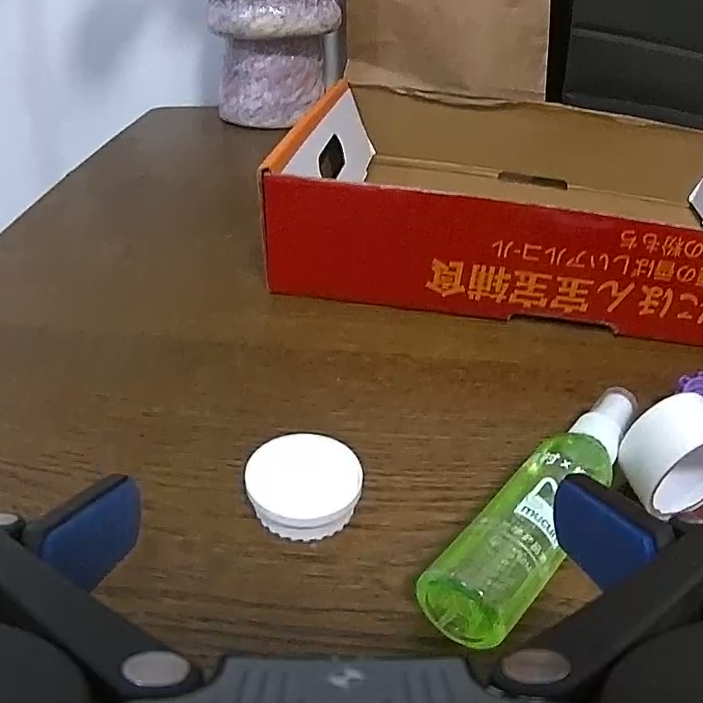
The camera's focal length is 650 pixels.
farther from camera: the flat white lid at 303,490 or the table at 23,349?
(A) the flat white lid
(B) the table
B
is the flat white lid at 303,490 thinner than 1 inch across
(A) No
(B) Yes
A
